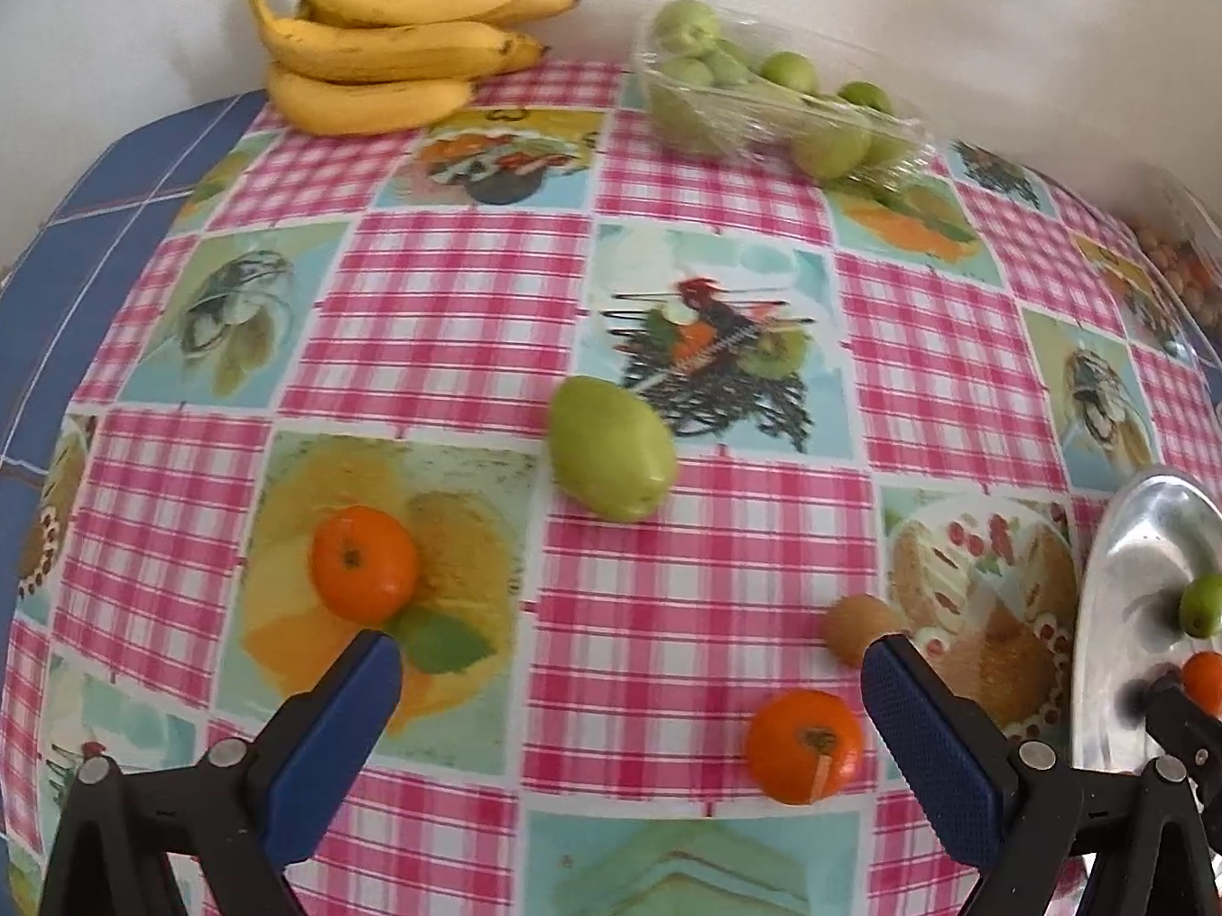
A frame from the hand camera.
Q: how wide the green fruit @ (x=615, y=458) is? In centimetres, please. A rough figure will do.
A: 5 centimetres
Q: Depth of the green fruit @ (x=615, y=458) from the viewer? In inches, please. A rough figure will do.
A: 7 inches
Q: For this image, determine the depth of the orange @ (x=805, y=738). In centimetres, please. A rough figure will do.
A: 14 centimetres
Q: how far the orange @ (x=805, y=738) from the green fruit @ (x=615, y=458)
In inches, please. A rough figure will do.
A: 4 inches
